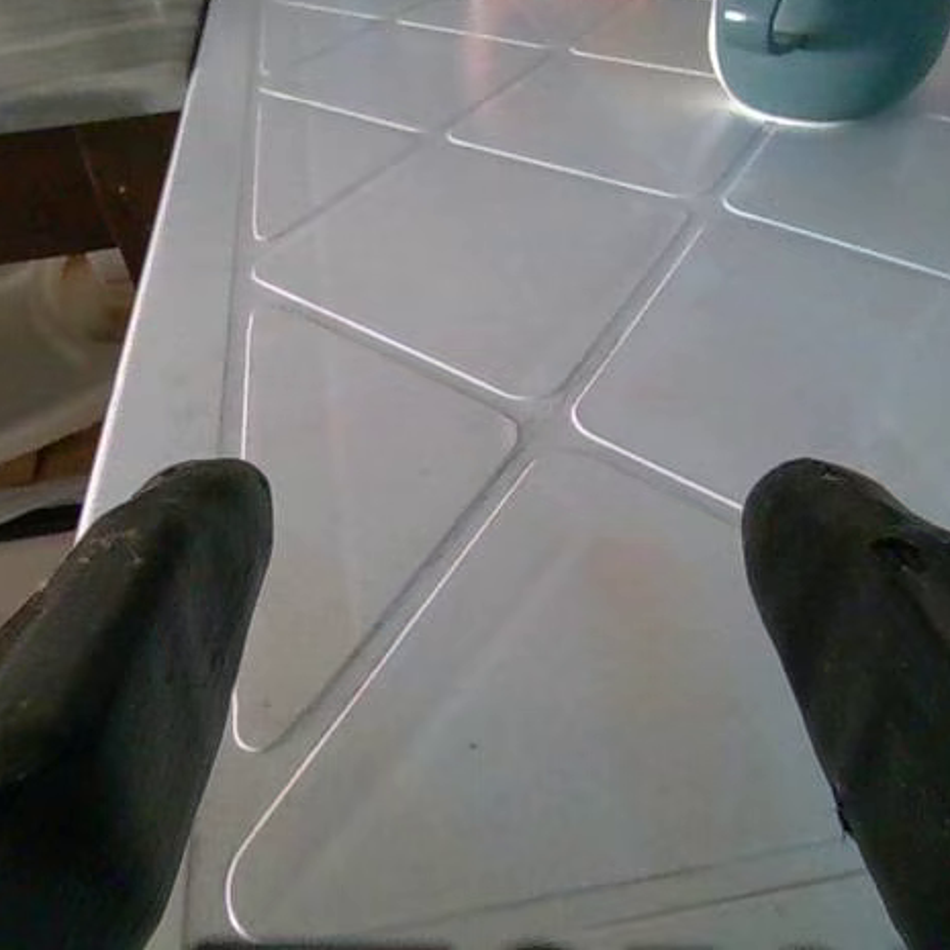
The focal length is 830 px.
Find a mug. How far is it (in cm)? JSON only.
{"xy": [836, 31], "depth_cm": 24.7}
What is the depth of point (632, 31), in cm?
35.9
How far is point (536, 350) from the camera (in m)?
0.185
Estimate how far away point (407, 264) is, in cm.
21.9
